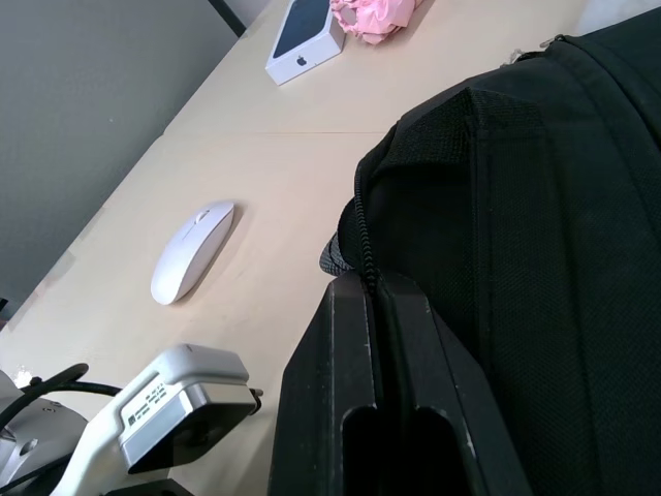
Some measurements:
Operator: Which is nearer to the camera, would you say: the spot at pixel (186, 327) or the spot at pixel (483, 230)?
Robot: the spot at pixel (483, 230)
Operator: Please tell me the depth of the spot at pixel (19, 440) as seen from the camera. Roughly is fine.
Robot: around 7 inches
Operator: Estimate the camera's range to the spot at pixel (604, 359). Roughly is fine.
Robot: around 3 inches
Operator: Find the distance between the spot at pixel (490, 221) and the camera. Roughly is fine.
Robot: around 4 inches
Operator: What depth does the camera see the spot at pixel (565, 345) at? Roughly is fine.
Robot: around 3 inches
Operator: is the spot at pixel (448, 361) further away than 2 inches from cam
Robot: yes
